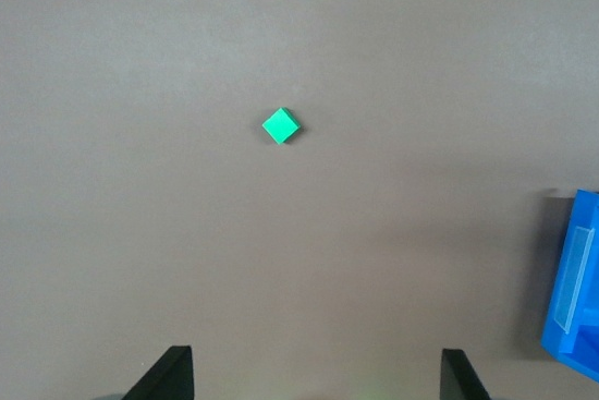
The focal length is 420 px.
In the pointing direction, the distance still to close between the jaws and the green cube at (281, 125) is 404 mm.
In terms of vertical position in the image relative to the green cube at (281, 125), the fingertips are further down.
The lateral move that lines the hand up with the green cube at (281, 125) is 73 mm to the left.
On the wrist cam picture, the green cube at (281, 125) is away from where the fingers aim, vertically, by 146 mm up.
